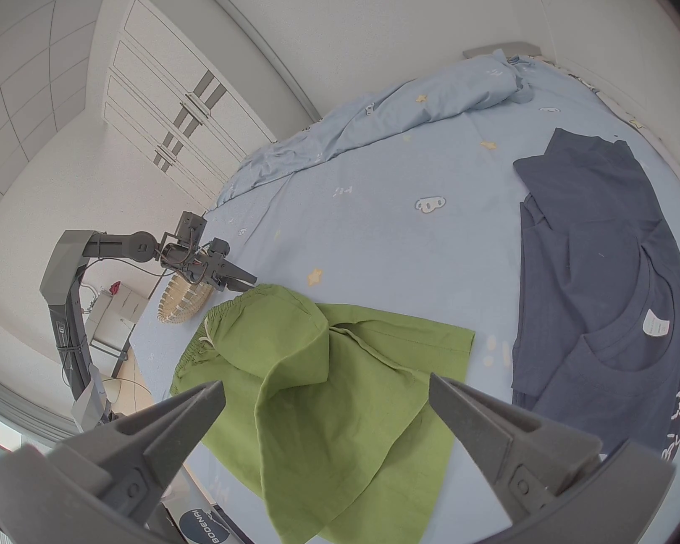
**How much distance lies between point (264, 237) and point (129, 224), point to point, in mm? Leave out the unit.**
2673

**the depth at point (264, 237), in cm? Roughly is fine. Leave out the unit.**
58

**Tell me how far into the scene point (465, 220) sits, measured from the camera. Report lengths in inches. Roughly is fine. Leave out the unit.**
12

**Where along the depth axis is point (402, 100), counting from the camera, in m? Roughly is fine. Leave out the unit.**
0.54

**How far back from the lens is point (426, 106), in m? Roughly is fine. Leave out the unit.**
0.48

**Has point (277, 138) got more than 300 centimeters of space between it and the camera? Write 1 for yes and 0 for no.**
0

